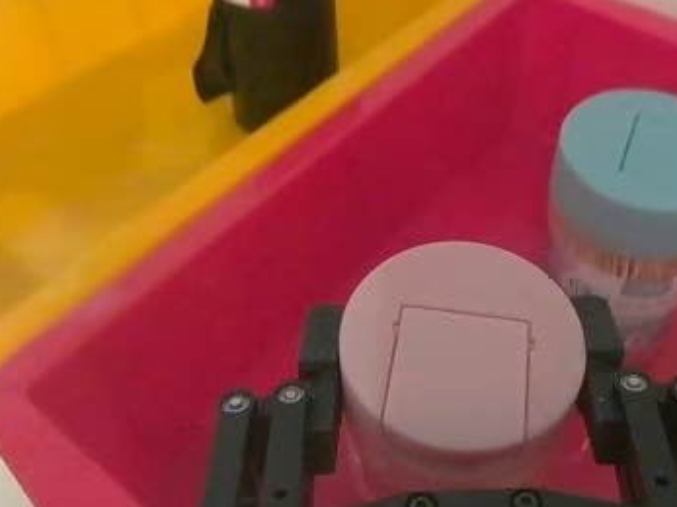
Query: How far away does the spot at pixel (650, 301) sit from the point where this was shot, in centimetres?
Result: Approx. 21.4 cm.
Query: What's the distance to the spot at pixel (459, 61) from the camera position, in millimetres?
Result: Approx. 263 mm.
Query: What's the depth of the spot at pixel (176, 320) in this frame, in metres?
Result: Approx. 0.212 m.
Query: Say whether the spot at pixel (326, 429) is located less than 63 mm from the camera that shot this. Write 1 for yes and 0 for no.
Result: 0
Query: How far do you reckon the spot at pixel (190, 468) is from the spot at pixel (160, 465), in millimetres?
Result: Approx. 8 mm.
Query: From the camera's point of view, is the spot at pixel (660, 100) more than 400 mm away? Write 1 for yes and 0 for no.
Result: 0
